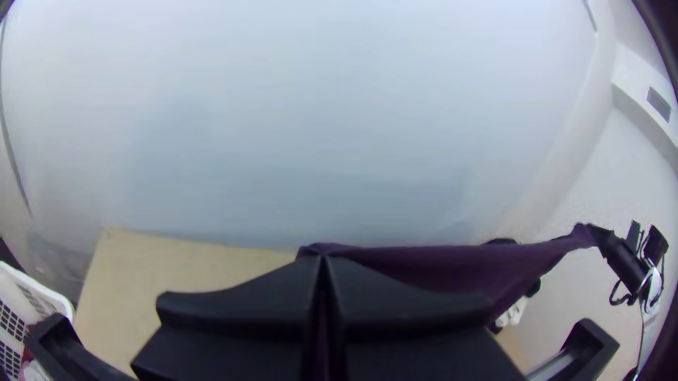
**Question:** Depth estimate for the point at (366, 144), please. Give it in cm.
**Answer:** 48.3 cm

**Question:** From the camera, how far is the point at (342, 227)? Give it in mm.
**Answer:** 625 mm

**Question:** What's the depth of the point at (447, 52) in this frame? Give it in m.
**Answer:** 0.371 m

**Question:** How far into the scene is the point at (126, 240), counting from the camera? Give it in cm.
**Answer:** 43.5 cm

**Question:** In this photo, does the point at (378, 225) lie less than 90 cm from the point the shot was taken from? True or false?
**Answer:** true

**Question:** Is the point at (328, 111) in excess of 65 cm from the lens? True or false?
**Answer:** false

